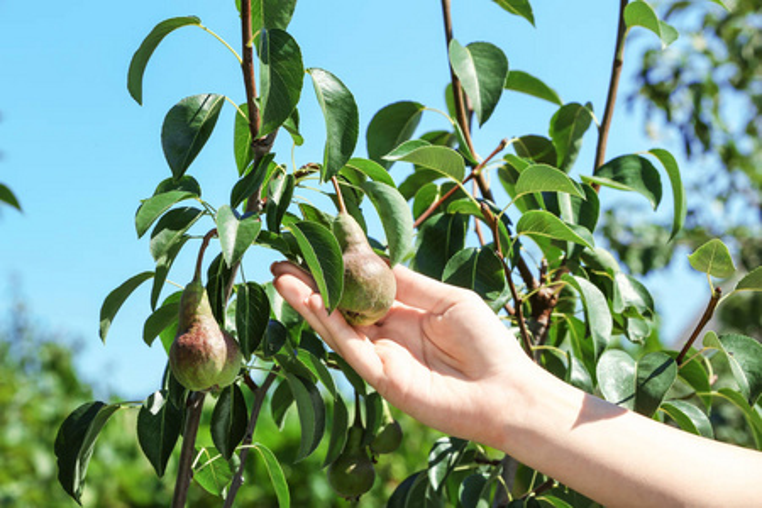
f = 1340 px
1. I'm curious how long the pear on branch located at x=202, y=344 is. Give it in centimeters.
About 7.7 cm.
2. For a 2 cm opening, is the pear on branch located at x=202, y=344 narrow enough? Write 1 for yes and 0 for no.
0
